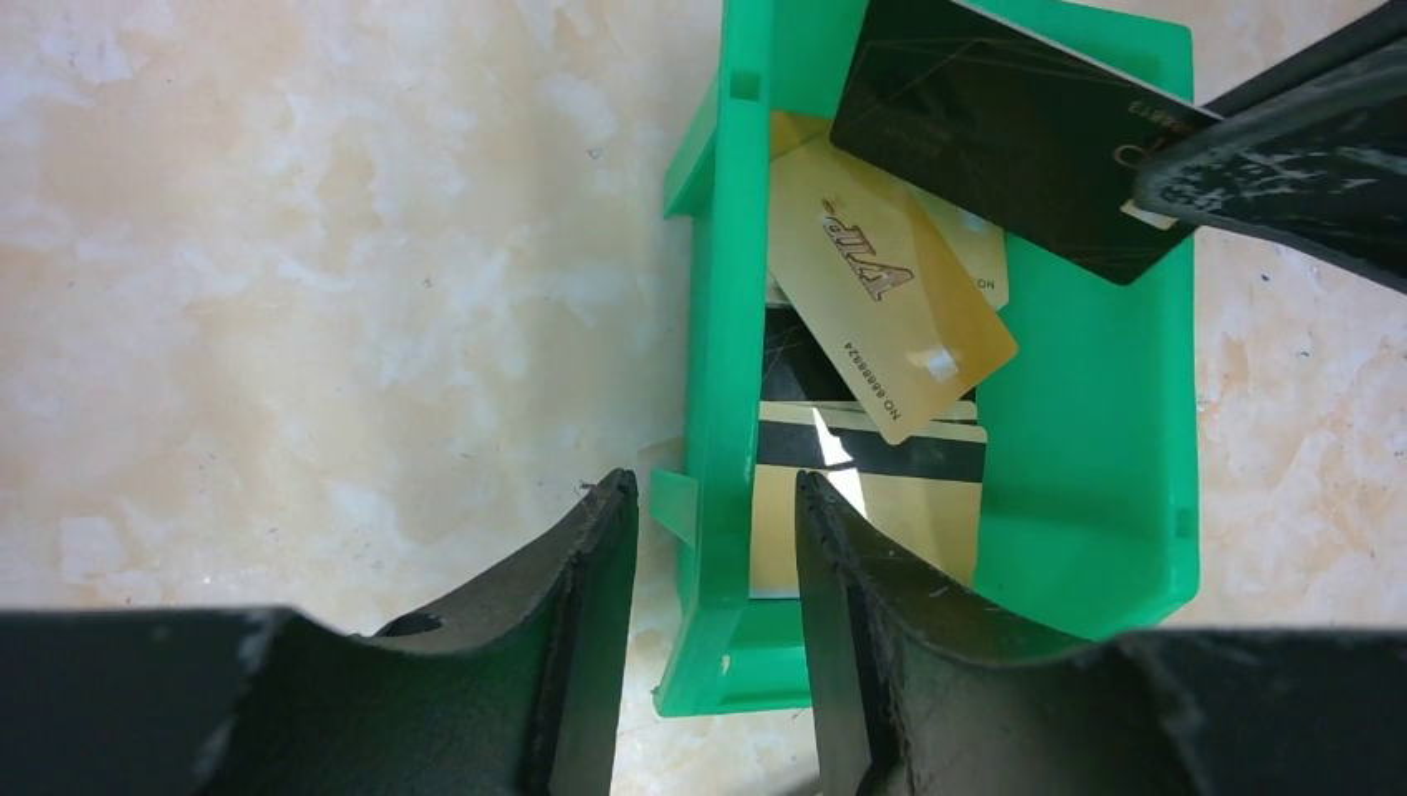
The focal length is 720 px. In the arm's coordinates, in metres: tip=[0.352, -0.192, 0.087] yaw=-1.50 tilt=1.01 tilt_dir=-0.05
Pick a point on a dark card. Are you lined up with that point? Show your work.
Dark card: at (984, 115)
Spot straight below the gripper: (715, 491)
Gap right in the picture ≈ 0.056 m
Gap up in the picture ≈ 0.081 m
Picture right, in the arm's axes = (cos(yaw), sin(yaw)) = (cos(-1.50), sin(-1.50)) = (0.071, -0.997)
Picture up, in the arm's axes = (-sin(yaw), cos(yaw)) = (0.997, 0.071)
Move = gap right · picture right + gap up · picture up = 0.056 · (0.071, -0.997) + 0.081 · (0.997, 0.071) = (0.085, -0.050) m
New position = tip + move = (0.352, -0.192) + (0.085, -0.050) = (0.437, -0.242) m
Length of the move = √(0.085² + (-0.050)²) = 0.099 m
Lined up (within 0.02 m)? 0.099 ≥ 0.02, so no
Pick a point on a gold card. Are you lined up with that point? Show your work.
Gold card: at (901, 319)
Spot straight below the gripper: (715, 491)
Gap right in the picture ≈ 0.061 m
Gap up in the picture ≈ 0.048 m
Picture right, in the arm's axes = (cos(yaw), sin(yaw)) = (cos(-1.50), sin(-1.50)) = (0.071, -0.997)
Picture up, in the arm's axes = (-sin(yaw), cos(yaw)) = (0.997, 0.071)
Move = gap right · picture right + gap up · picture up = 0.061 · (0.071, -0.997) + 0.048 · (0.997, 0.071) = (0.052, -0.057) m
New position = tip + move = (0.352, -0.192) + (0.052, -0.057) = (0.404, -0.249) m
Length of the move = √(0.052² + (-0.057)²) = 0.077 m
Lined up (within 0.02 m)? 0.077 ≥ 0.02, so no
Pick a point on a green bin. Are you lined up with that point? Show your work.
Green bin: at (1087, 410)
Spot straight below the gripper: (715, 491)
Gap right in the picture ≈ 0.105 m
Gap up in the picture ≈ 0.022 m
Picture right, in the arm's axes = (cos(yaw), sin(yaw)) = (cos(-1.50), sin(-1.50)) = (0.071, -0.997)
Picture up, in the arm's axes = (-sin(yaw), cos(yaw)) = (0.997, 0.071)
Move = gap right · picture right + gap up · picture up = 0.105 · (0.071, -0.997) + 0.022 · (0.997, 0.071) = (0.029, -0.103) m
New position = tip + move = (0.352, -0.192) + (0.029, -0.103) = (0.381, -0.295) m
Length of the move = √(0.029² + (-0.103)²) = 0.107 m
Lined up (within 0.02 m)? 0.107 ≥ 0.02, so no
